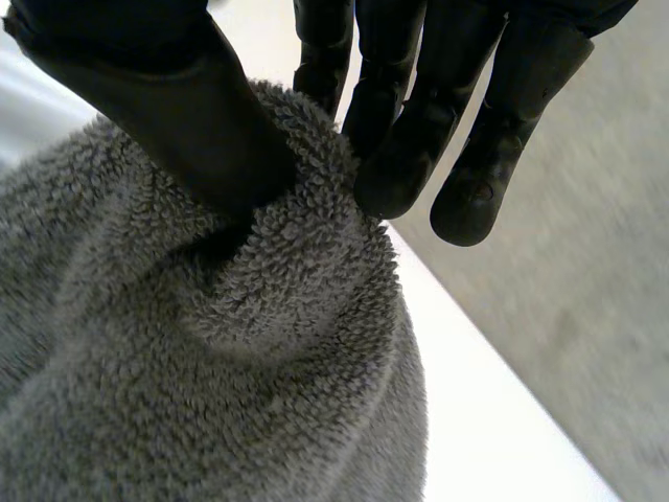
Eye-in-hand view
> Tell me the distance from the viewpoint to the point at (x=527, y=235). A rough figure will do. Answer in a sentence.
The point at (x=527, y=235) appears at a camera distance of 66 cm.
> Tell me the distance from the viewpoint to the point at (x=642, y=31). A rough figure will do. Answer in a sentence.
The point at (x=642, y=31) appears at a camera distance of 60 cm.
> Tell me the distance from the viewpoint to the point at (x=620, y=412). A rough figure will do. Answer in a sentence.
The point at (x=620, y=412) appears at a camera distance of 55 cm.
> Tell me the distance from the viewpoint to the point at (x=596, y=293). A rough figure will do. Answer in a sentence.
The point at (x=596, y=293) appears at a camera distance of 59 cm.
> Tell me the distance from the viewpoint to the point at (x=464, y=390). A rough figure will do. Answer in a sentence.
The point at (x=464, y=390) appears at a camera distance of 47 cm.
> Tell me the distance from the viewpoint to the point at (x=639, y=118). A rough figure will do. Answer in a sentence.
The point at (x=639, y=118) appears at a camera distance of 59 cm.
